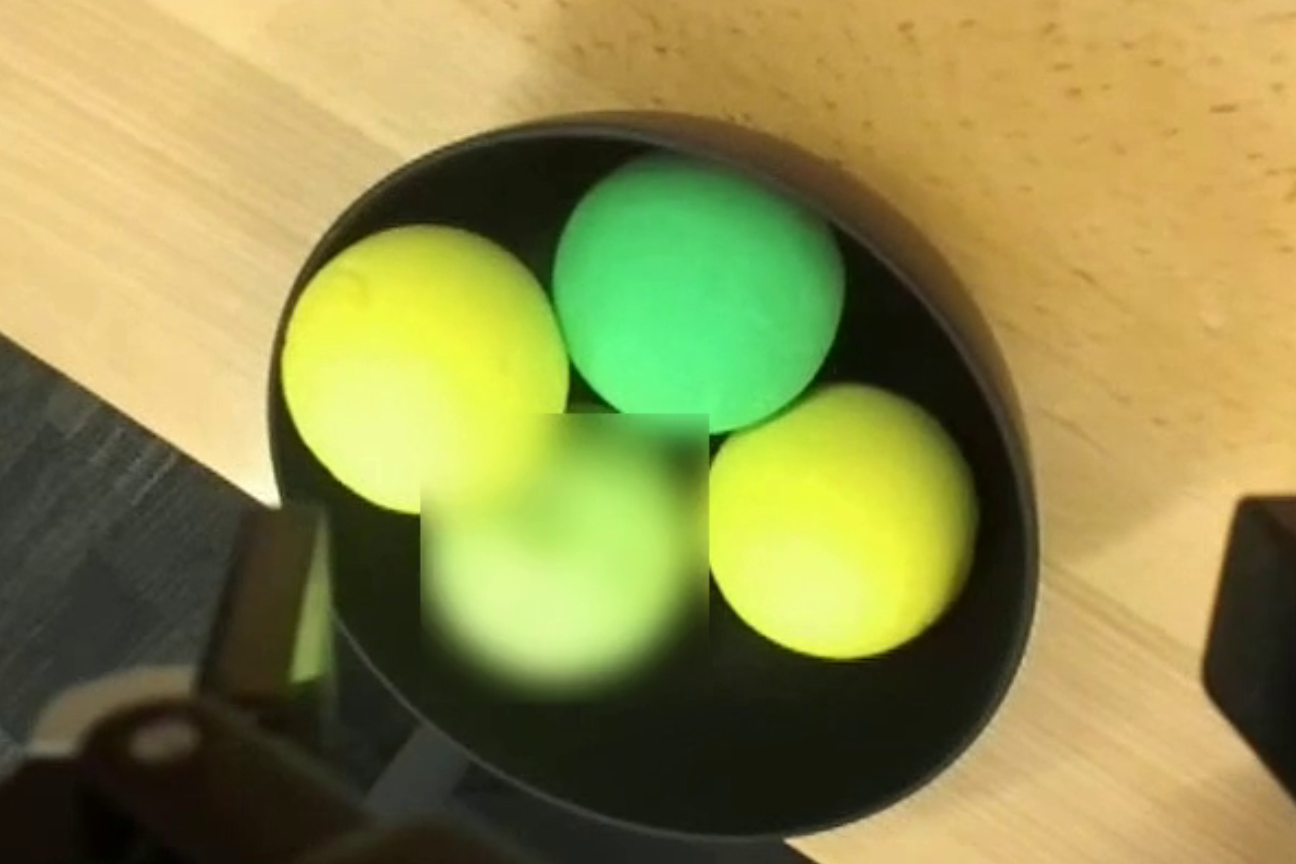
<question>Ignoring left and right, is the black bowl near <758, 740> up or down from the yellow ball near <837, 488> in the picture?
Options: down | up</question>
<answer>down</answer>
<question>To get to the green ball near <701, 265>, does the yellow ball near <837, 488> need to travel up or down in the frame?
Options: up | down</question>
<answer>up</answer>
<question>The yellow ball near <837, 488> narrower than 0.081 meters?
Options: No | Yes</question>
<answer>Yes</answer>
